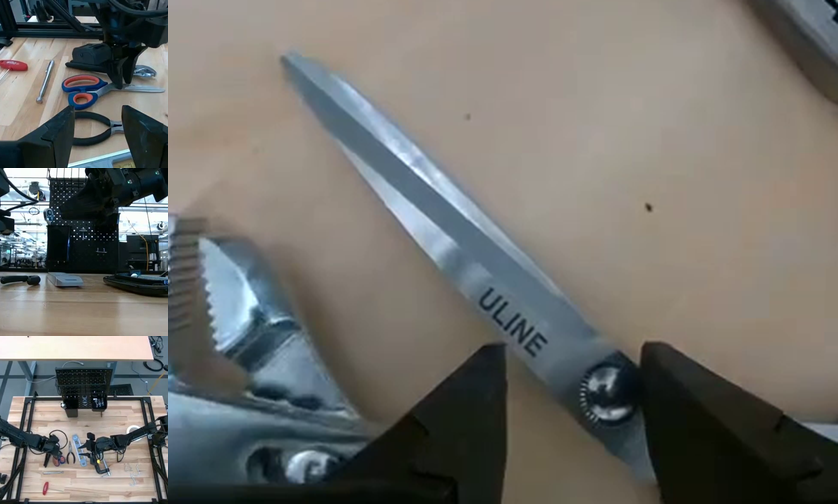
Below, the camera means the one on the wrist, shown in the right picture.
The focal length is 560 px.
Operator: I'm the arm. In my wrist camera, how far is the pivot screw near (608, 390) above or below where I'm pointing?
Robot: down by 0.003m
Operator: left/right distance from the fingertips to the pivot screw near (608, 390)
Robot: right by 0.006m
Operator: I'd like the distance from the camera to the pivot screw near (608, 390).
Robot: 0.109m
